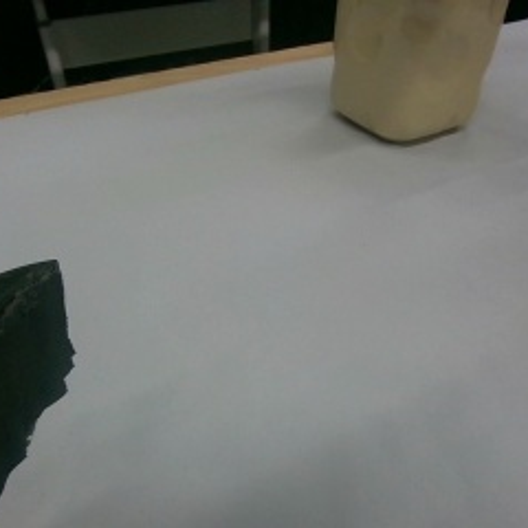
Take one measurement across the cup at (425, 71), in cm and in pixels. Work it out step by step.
Actual size: about 9.7 cm
Endpoints: (333, 71), (485, 71)
Size in the image = 485 - 333 = 152 px
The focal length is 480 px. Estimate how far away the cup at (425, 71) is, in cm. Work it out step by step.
Depth = focal length * actual size / size in the image = 480 * 9.7 / 152 = 30.6 cm
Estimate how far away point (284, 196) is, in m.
0.271
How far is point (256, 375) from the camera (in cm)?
17.8
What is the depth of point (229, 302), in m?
0.207
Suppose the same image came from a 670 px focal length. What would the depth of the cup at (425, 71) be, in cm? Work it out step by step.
Depth = focal length * actual size / size in the image = 670 * 9.7 / 152 = 42.8 cm
